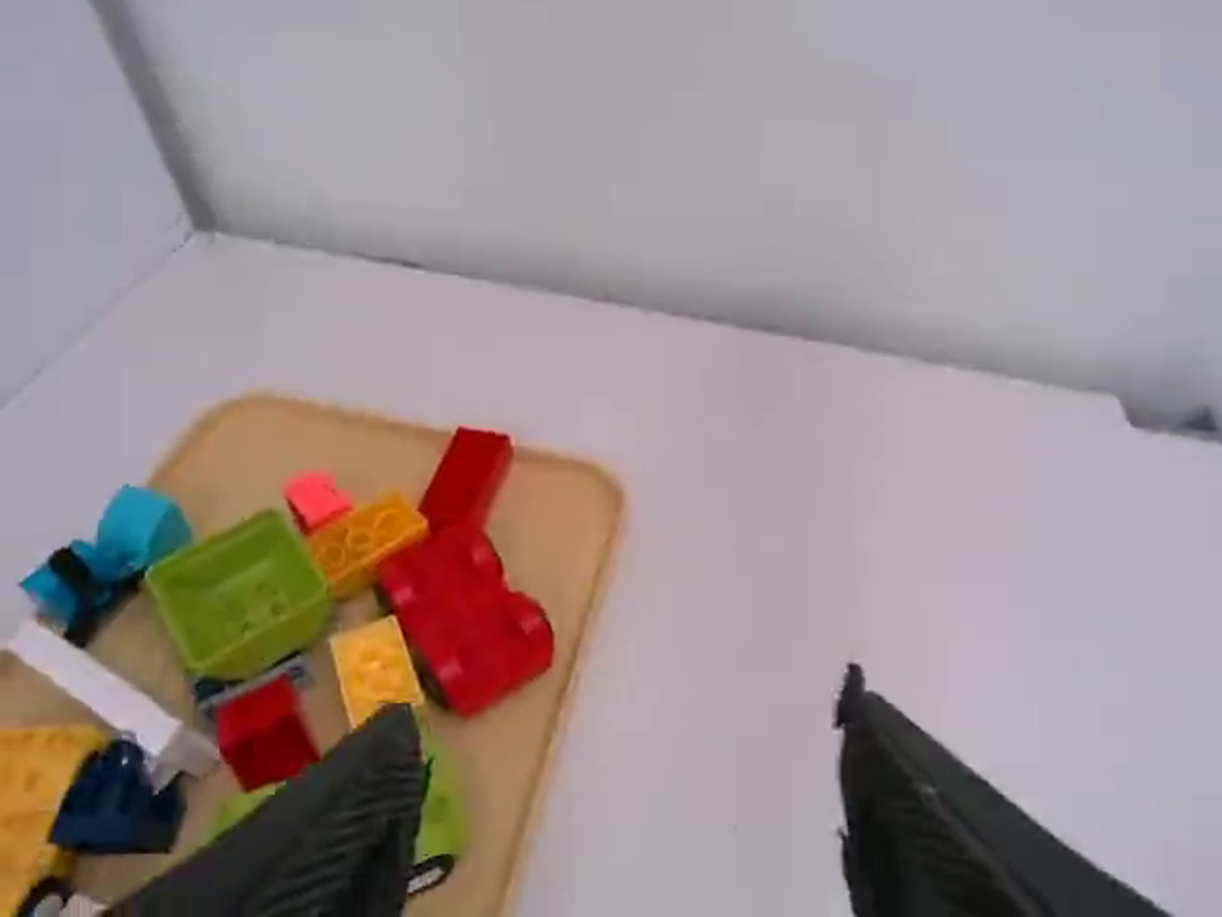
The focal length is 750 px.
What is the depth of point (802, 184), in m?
0.488
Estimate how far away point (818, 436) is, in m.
0.482
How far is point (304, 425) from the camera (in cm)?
46.4
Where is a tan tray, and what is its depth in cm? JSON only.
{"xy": [566, 526], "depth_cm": 42.4}
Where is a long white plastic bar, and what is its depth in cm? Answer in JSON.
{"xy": [94, 688], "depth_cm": 31.1}
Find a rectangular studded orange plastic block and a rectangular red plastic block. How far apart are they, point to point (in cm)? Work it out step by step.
Rectangular studded orange plastic block: pixel (365, 547), depth ≈ 38.3 cm
Rectangular red plastic block: pixel (470, 478), depth ≈ 41.7 cm
Difference across the image ≈ 5.9 cm
Depth difference = 41.7 - 38.3 = 3.4 cm
Straight-line distance = √(difference across the image² + depth difference²) = √(5.9² + 3.4²) = 6.8 cm
